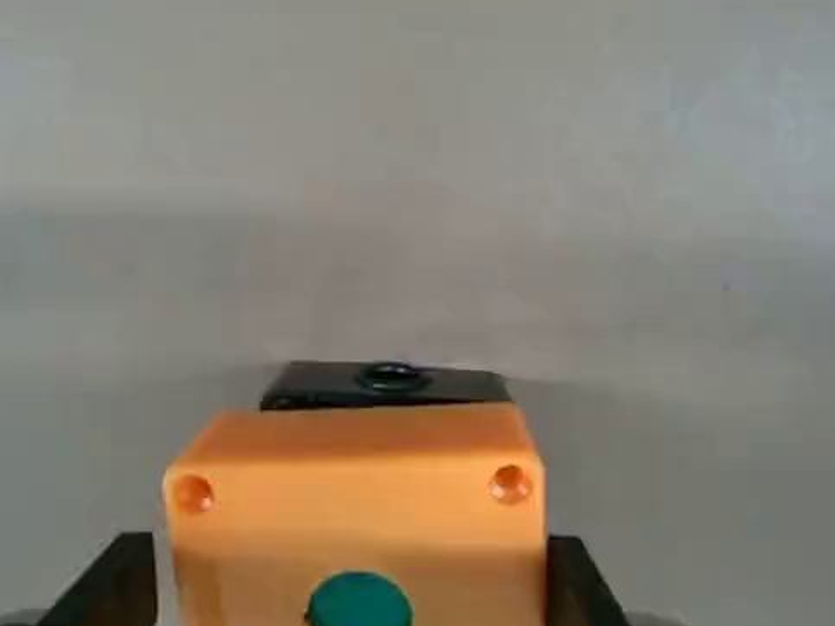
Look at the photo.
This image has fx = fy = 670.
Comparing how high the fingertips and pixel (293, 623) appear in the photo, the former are higher.
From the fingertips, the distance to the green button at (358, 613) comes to 0.023 m.
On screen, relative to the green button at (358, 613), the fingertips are higher.
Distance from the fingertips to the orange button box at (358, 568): 0.024 m.
